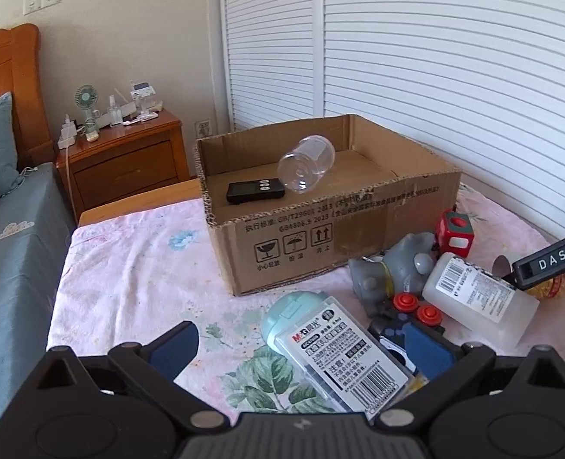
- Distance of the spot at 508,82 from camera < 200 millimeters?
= no
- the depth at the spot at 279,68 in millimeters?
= 1011
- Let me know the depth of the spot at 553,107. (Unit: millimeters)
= 339
